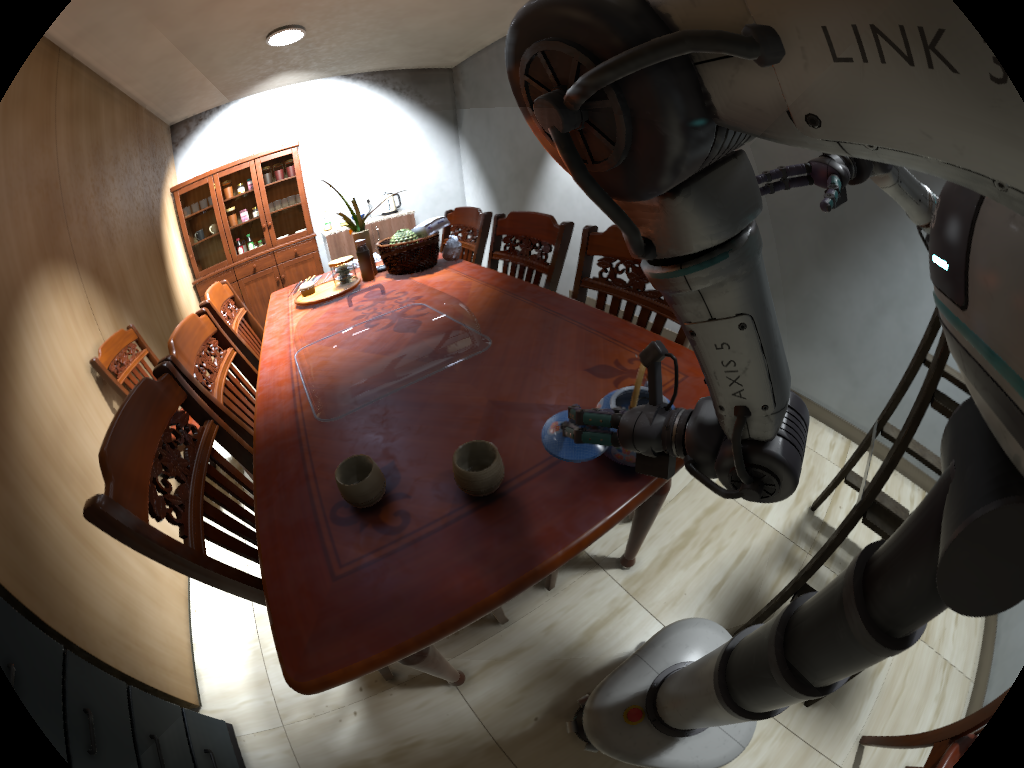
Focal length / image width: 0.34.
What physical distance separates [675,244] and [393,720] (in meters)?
1.196

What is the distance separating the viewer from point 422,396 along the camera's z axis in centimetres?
61.2

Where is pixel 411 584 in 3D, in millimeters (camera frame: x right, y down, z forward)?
(-108, 215, 325)

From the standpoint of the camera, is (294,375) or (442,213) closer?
(294,375)

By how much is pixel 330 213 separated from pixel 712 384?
382.8 centimetres

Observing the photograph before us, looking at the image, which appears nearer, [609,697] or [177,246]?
[609,697]

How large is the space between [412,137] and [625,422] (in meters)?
4.022

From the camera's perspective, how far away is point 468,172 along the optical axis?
3.452 m

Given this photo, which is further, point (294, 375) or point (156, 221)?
point (156, 221)

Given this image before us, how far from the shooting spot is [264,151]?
6.717 ft

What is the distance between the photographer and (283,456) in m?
0.498

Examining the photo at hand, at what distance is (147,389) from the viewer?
37.0cm

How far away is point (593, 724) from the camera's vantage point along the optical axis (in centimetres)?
47.1

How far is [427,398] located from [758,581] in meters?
1.218

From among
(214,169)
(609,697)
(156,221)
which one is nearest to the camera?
(609,697)

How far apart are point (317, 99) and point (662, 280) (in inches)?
157.26

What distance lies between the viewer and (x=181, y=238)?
194.2 centimetres

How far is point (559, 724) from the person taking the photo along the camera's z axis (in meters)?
0.623

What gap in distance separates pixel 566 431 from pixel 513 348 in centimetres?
44.5

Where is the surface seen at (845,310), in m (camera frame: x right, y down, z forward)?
(1.624, -0.358, 1.141)

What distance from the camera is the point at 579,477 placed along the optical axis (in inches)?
17.19

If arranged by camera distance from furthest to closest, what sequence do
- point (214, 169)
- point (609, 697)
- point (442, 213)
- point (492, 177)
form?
1. point (442, 213)
2. point (492, 177)
3. point (214, 169)
4. point (609, 697)

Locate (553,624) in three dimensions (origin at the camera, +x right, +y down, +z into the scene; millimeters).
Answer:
(126, 729, 891)
